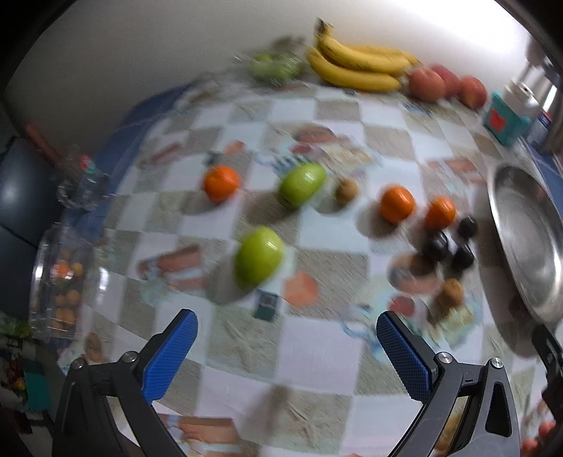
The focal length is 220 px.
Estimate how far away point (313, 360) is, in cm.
15.4
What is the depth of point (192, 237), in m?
0.215
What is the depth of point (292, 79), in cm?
31.9
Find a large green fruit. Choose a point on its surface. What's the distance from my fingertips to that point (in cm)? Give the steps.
Where the fingertips would meet: at (284, 303), depth ≈ 13.1 cm
Large green fruit: at (303, 180), depth ≈ 18.3 cm
Forward = object depth - fingertip depth = 18.3 - 13.1 = 5.2 cm
Right of the fingertips ≈ 1.7 cm
Down from the fingertips ≈ -9.4 cm
Distance = √(forward² + right² + down²) = √(5.2² + 1.7² + (-9.4)²) = 10.9 cm
